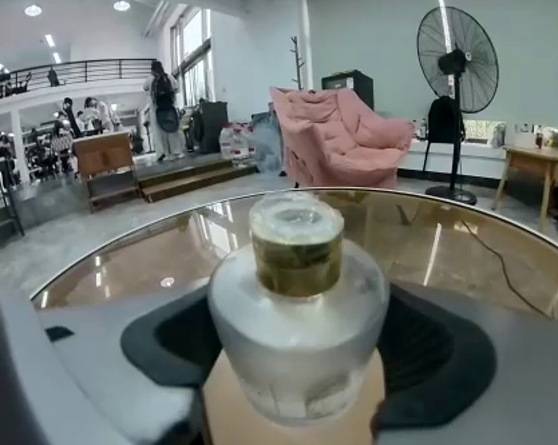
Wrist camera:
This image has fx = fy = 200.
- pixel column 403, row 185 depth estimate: 177 centimetres
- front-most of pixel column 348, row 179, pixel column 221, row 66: pixel column 348, row 179
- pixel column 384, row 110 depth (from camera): 196 centimetres
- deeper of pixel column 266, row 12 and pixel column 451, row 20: pixel column 266, row 12
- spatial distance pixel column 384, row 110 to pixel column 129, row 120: 931 centimetres
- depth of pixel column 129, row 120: 669 centimetres
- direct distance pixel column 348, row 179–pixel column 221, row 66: 415 centimetres
